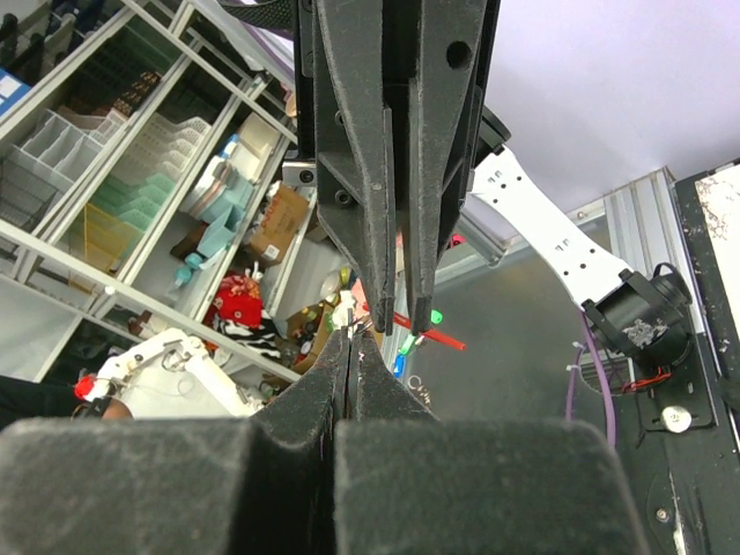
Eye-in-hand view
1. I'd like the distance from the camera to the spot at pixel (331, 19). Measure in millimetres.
130 mm, roughly.
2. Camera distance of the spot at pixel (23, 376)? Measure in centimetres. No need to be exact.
The depth is 193 cm.
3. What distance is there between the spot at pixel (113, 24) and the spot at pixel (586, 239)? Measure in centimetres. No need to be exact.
It comes to 243 cm.
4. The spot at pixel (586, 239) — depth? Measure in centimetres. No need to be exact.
Around 47 cm.
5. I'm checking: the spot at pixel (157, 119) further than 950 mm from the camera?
Yes
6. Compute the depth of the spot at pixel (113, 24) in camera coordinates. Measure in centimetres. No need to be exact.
Roughly 208 cm from the viewpoint.
